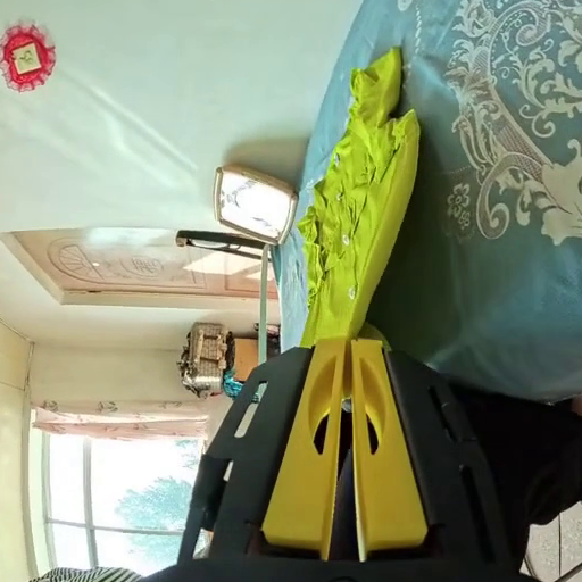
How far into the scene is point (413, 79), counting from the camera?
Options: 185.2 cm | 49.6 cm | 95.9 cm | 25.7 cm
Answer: 49.6 cm
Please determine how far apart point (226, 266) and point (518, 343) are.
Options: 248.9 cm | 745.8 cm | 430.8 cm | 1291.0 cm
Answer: 248.9 cm
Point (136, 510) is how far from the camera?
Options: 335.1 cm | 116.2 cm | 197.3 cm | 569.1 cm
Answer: 335.1 cm
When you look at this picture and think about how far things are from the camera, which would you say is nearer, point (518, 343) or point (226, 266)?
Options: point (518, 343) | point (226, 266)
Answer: point (518, 343)
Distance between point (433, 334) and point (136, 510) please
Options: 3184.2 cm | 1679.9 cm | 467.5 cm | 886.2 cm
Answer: 467.5 cm
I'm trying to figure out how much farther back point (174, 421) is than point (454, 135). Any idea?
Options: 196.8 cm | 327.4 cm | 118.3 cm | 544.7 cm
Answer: 327.4 cm
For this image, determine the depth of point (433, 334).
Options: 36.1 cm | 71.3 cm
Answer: 36.1 cm
